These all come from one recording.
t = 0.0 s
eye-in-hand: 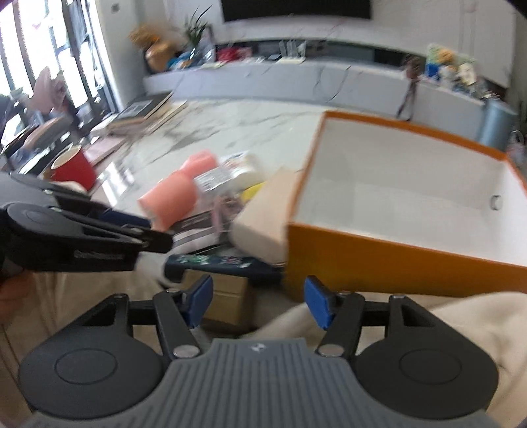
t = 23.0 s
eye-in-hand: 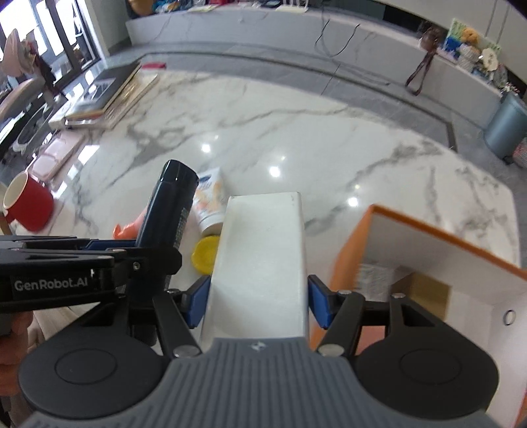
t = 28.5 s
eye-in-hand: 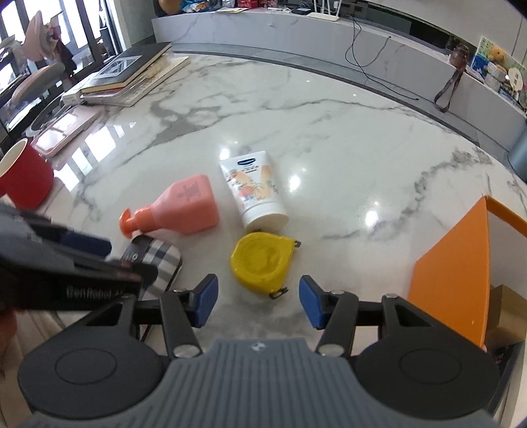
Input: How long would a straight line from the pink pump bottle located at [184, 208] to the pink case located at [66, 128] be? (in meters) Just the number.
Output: 0.410
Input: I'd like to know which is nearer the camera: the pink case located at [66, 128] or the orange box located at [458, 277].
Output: orange box
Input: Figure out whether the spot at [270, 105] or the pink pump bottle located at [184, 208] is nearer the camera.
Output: pink pump bottle located at [184, 208]
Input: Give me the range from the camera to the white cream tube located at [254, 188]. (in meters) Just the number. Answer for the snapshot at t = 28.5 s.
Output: 0.247
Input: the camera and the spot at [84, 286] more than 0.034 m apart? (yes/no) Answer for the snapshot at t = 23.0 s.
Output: Yes
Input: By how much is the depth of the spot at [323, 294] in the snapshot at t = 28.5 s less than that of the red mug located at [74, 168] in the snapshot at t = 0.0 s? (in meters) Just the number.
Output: 0.308
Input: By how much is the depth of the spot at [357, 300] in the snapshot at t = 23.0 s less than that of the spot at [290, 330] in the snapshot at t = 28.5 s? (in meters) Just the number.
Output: 0.107
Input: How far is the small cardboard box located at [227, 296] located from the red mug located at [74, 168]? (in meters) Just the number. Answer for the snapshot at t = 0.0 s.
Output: 0.465
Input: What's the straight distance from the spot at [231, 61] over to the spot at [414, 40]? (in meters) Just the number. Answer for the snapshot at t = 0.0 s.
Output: 1.568
